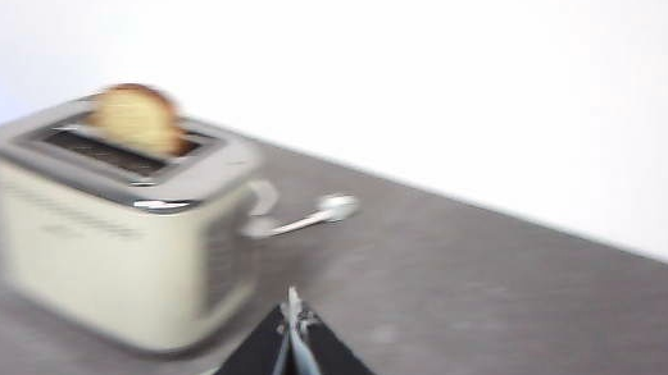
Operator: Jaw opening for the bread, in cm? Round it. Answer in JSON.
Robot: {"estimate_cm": 6}
